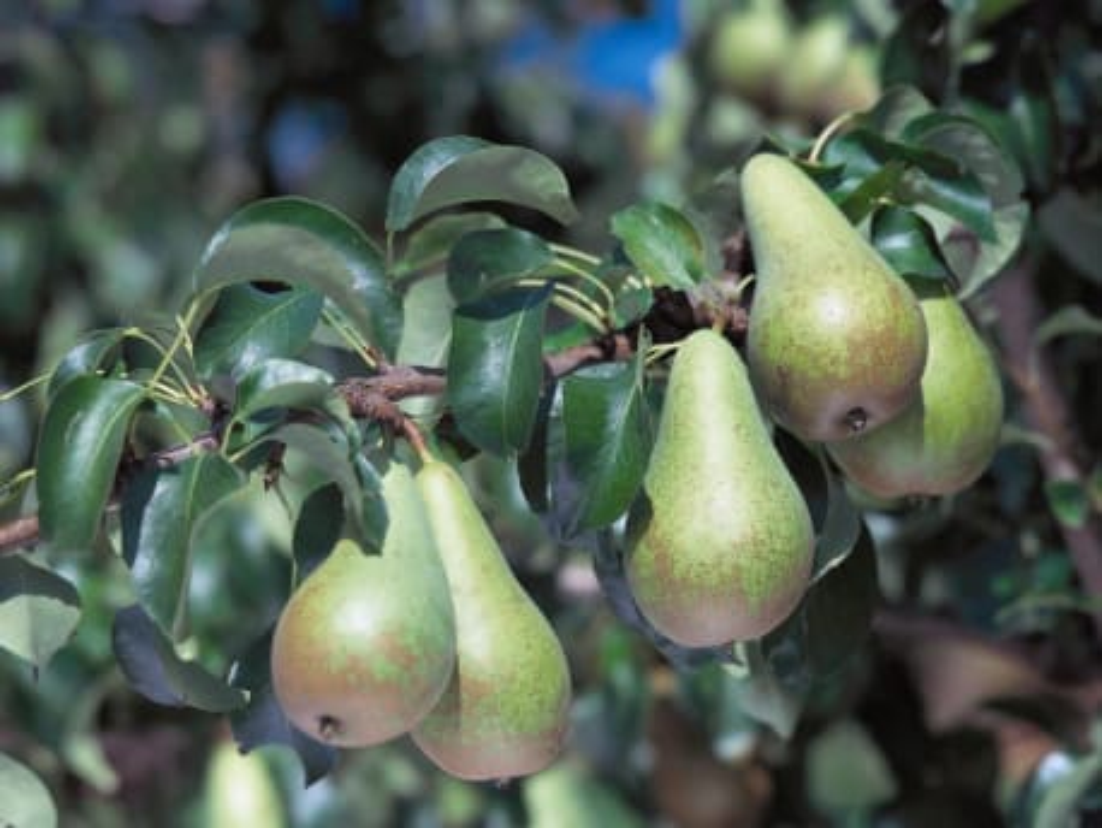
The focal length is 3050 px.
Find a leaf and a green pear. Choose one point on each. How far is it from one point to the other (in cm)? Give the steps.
Leaf: pixel (306, 261), depth ≈ 111.8 cm
Green pear: pixel (489, 653), depth ≈ 104.4 cm
Difference in the image plane ≈ 15.4 cm
Depth difference = 111.8 - 104.4 = 7.4 cm
Distance = √(difference in the image plane² + depth difference²) = √(15.4² + 7.4²) = 17.1 cm
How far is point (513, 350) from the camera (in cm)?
109.1
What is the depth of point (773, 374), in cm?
108.7
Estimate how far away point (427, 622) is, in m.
1.014
